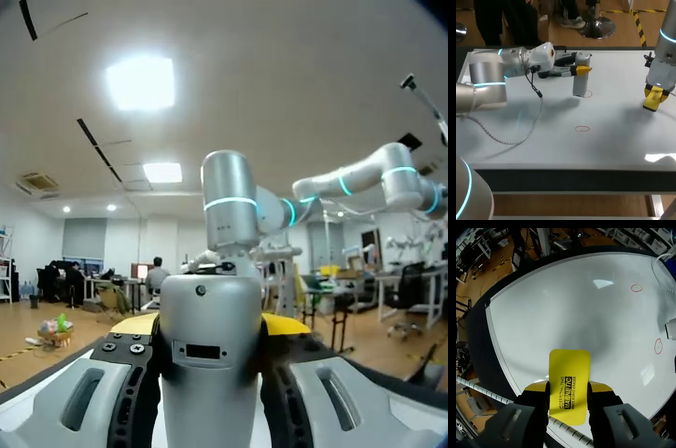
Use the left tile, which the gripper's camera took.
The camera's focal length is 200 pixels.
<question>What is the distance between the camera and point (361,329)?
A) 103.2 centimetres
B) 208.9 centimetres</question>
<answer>B</answer>
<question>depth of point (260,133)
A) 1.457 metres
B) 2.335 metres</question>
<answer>B</answer>
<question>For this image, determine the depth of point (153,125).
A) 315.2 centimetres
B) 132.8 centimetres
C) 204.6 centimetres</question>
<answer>C</answer>
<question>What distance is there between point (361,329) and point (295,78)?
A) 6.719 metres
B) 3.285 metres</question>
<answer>B</answer>
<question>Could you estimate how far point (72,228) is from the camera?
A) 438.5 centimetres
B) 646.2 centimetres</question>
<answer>A</answer>
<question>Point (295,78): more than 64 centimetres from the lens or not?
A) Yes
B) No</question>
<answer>A</answer>
